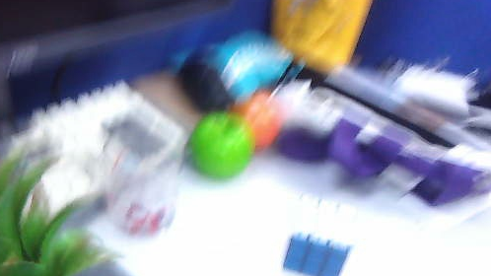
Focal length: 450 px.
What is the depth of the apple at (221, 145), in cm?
56.1
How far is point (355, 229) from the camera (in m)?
0.518
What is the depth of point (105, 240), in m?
0.457
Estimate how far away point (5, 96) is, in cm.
48.9
